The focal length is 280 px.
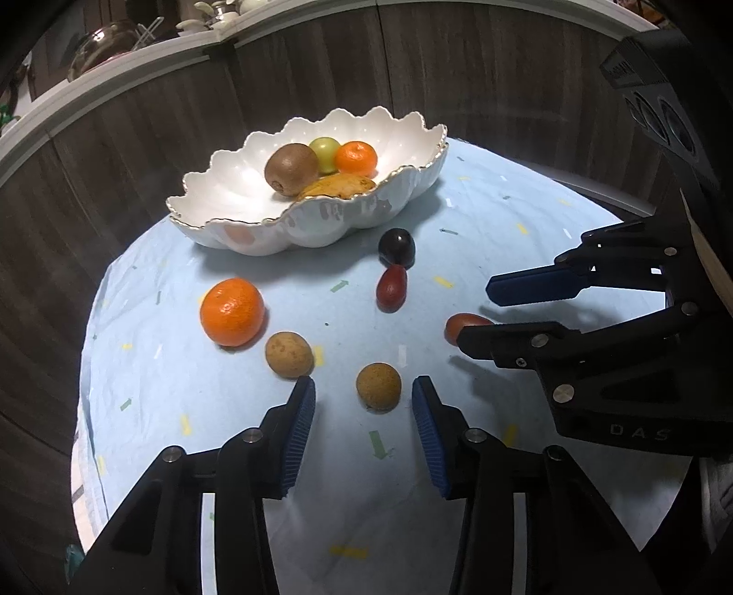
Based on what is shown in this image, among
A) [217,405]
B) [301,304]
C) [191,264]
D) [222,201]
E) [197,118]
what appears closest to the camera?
[217,405]

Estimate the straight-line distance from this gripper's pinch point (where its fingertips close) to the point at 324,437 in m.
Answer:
0.035

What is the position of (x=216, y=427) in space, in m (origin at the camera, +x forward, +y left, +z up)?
(0.140, 0.087, -0.068)

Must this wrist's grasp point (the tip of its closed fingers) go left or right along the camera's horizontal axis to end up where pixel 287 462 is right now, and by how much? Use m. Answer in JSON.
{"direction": "left", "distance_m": 0.022}

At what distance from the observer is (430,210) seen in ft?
0.808

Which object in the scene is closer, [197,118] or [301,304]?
[301,304]

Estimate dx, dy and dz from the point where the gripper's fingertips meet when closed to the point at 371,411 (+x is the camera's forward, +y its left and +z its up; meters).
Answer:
(0.008, -0.004, -0.016)

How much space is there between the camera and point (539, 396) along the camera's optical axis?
126 mm

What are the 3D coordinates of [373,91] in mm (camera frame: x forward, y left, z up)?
(416, -17, 420)

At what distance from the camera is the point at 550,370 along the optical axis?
0.078m

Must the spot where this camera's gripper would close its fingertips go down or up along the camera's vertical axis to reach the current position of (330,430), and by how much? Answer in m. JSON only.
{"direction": "down", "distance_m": 0.026}

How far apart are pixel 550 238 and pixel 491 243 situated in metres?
0.061

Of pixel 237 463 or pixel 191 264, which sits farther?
pixel 191 264

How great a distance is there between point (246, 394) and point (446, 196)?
0.818ft

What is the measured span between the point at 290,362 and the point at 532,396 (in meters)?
0.131

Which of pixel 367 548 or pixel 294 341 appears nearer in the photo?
pixel 367 548

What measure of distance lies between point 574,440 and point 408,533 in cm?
9.6

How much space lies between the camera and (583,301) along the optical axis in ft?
0.513

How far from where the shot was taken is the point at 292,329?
0.595ft

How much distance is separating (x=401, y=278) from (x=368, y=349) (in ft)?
0.169

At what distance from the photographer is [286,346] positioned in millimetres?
146

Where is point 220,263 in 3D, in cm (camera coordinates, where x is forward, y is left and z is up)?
(24.0, 13.6, 4.6)

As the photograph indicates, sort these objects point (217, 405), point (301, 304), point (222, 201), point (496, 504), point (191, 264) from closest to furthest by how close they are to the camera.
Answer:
point (496, 504) < point (217, 405) < point (301, 304) < point (191, 264) < point (222, 201)

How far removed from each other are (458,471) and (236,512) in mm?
56

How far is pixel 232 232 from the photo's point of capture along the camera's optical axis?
0.164 meters

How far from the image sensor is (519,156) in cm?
41.1

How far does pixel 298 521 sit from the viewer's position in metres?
0.104
